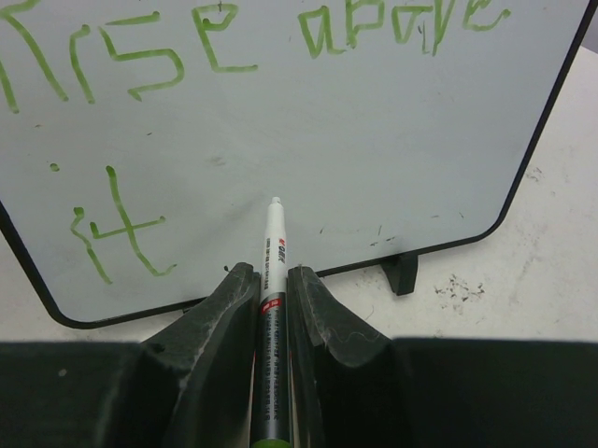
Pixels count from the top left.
Of the white marker at (273, 245) and the whiteboard at (375, 150), the camera is closer to the white marker.
From where the picture was taken, the spot at pixel (235, 183) is about 205 millimeters away.
In camera coordinates, the spot at pixel (396, 154) has a depth of 220 millimeters.
distance from the white marker at (273, 245) to the spot at pixel (110, 298) is roughly 123 millimeters
The depth at the spot at pixel (494, 315) is 291 millimeters.
For the spot at pixel (56, 29) versus the spot at pixel (110, 298), closer to the camera is the spot at pixel (56, 29).
The camera is separated from the spot at pixel (418, 196) by 251 millimeters.
